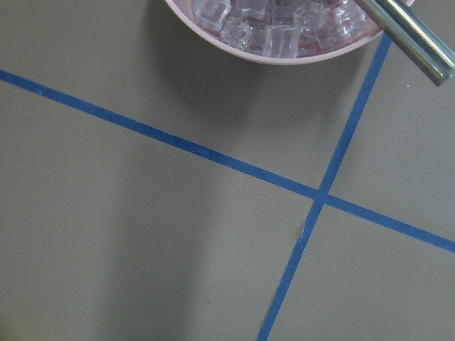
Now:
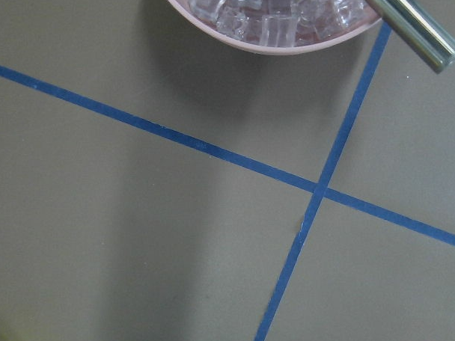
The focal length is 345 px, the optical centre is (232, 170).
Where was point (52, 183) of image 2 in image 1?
[55, 188]
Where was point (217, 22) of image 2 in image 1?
[221, 32]
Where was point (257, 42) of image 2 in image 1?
[260, 51]
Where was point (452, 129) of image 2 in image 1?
[451, 138]
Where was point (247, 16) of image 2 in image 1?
[250, 26]
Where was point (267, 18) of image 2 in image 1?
[270, 28]
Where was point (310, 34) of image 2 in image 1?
[312, 44]
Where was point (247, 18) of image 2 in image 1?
[250, 28]
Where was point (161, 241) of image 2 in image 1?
[163, 246]
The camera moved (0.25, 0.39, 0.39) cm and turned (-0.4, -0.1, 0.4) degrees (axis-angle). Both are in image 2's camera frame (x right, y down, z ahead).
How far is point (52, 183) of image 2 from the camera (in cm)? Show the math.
In image 1: (55, 188)
Lens distortion: small
With the camera's turn undone = (55, 188) rotated by (0.4, 0.1, -0.4) degrees = (56, 187)
Shift in x = 56 - 52 = 4 px, too small to triangulate
Depth ≈ 35.0 cm
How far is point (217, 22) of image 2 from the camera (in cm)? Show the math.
In image 1: (221, 32)
Lens distortion: small
With the camera's turn undone = (221, 32) rotated by (0.4, 0.1, -0.4) degrees = (221, 29)
Shift in y = 29 - 22 = 7 px, too small to triangulate
Depth ≈ 27.8 cm
